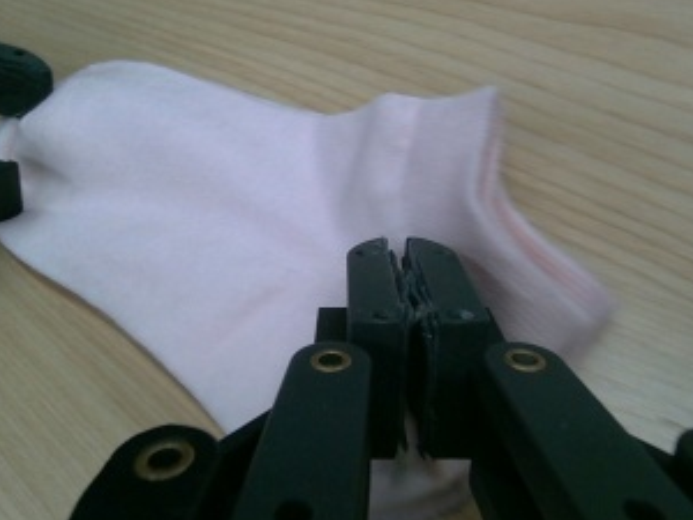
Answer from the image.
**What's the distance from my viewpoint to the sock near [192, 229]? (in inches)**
4.9 inches

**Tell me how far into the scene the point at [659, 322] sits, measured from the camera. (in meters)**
0.100 meters

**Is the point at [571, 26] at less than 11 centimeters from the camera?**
No

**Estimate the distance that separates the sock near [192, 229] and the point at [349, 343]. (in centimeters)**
6.4 centimeters

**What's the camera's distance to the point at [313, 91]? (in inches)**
6.2 inches

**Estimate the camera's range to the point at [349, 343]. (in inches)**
3.0 inches

